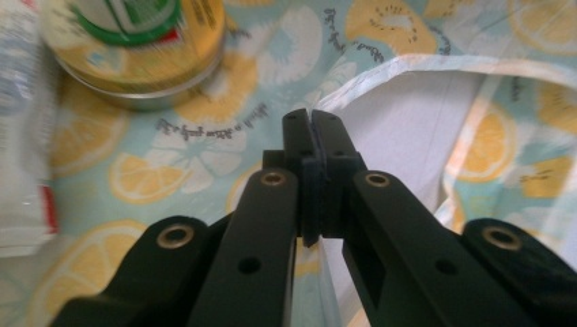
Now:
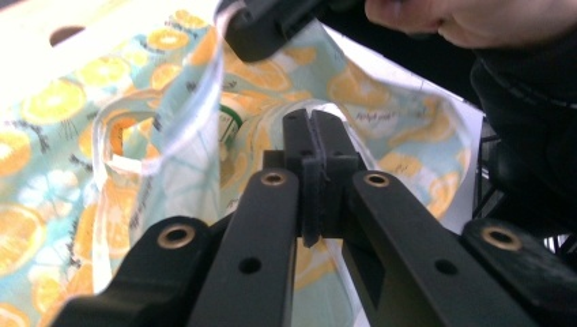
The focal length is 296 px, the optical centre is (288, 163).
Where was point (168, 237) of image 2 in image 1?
on the gripper
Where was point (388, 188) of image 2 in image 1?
on the gripper
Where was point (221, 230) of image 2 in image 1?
on the gripper
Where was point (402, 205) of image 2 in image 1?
on the gripper
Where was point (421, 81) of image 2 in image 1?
out of view
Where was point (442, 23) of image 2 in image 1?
out of view
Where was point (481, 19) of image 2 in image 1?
out of view
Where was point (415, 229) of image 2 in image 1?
on the gripper
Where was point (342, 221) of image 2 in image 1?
on the gripper
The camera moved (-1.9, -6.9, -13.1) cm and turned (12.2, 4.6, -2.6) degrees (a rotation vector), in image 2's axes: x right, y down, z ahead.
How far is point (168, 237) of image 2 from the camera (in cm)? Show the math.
Match in image 1: it moves with the camera, so can't triangulate
Estimated depth ≈ 6.5 cm
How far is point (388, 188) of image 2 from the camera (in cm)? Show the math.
Match in image 1: it moves with the camera, so can't triangulate
Estimated depth ≈ 7.8 cm
